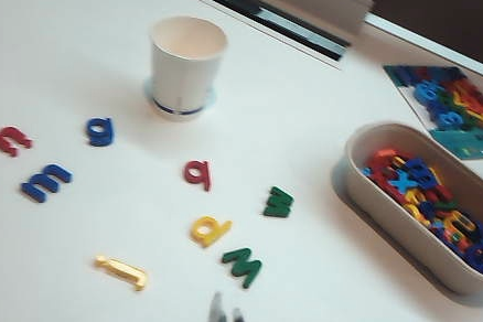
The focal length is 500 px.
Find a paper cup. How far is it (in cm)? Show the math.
Location: (188, 44)
Edge pixels: (188, 17), (188, 118)
Span in pixels = 118 - 17 = 101 px
True span ≈ 9.9 cm
Distance = focal length · true span / span in pixels = 500 · 9.9 / 101 = 49.0 cm
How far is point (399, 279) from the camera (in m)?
0.43
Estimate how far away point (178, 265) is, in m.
0.38
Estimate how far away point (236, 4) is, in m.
0.70
